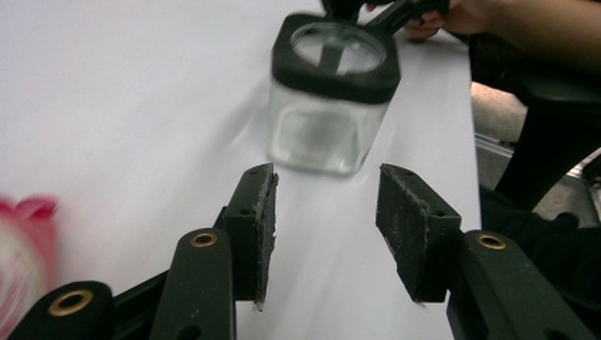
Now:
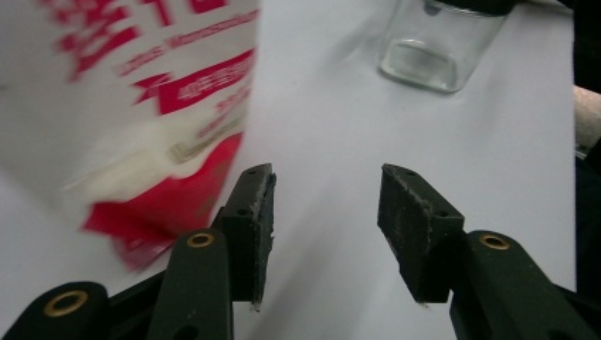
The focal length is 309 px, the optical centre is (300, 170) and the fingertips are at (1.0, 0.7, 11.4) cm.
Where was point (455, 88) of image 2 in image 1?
[355, 168]
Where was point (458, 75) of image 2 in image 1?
[359, 148]
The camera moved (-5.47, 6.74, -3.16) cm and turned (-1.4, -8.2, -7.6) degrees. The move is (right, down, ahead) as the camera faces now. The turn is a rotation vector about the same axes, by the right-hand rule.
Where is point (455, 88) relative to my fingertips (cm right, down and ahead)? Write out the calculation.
In image 1: (355, 168)
Lens distortion: small
Corrected for the turn = (355, 168) rotated by (1.4, 8.2, 7.6) degrees = (402, 171)
Disparity in y = 171 − 88 = 83 px
Pixels from centre = 171 − 170 = 1 px
Depth = (focal length × move down − pixels from centre × move ahead) ÷ disparity = (309 × 6.74 − 1 × (-3.16)) ÷ 83 = (2082.66 − (-3.16)) ÷ 83 = 2085.82 ÷ 83 = 25.1 cm
Right of the camera = (x − centre x) × depth ÷ focal length = (455 − 300) × 25.1 ÷ 309 = 12.6 cm
Down from the camera = (y − centre y) × depth ÷ focal length = (88 − 170) × 25.1 ÷ 309 = -6.7 cm
Offset = (right, down, depth) − fingertips = (12.6, -6.7, 25.1) − (1.0, 0.7, 11.4) = (11.6, -7.4, 13.7) cm
Between the fingers? no
